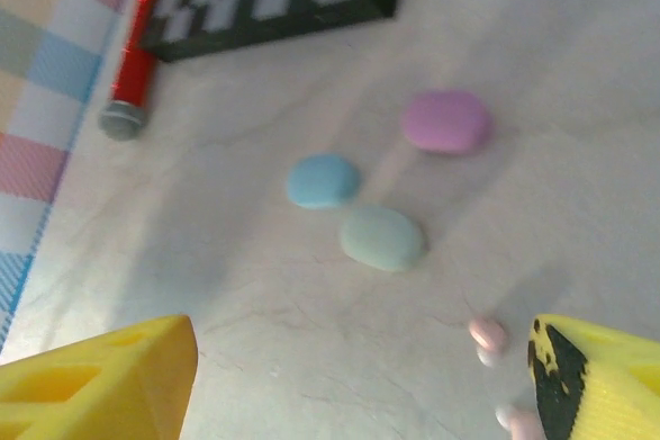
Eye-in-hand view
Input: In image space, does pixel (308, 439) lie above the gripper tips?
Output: No.
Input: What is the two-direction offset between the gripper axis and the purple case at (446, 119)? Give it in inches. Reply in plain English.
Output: To center the purple case at (446, 119) on the tool axis, the gripper moves 2.3 inches right and 1.1 inches down.
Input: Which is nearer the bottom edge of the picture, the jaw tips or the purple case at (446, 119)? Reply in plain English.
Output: The jaw tips are nearer the bottom of the picture than the purple case at (446, 119).
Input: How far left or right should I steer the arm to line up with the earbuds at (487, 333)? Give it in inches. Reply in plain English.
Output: Measured sideways from the fingers, the position of the earbuds at (487, 333) is 3.0 inches right.
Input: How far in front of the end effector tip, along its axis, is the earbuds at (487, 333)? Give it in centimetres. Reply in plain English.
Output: In the pointing direction, the distance still to close between the jaws and the earbuds at (487, 333) is 12.1 centimetres.
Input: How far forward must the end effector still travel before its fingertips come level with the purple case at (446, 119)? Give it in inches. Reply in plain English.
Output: Along the gripper's pointing direction, the purple case at (446, 119) lies ahead of the fingertips by 8.4 inches.
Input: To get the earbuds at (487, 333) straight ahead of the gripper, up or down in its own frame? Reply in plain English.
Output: For pointing at the earbuds at (487, 333), the required vertical shift in gripper coordinates is down.
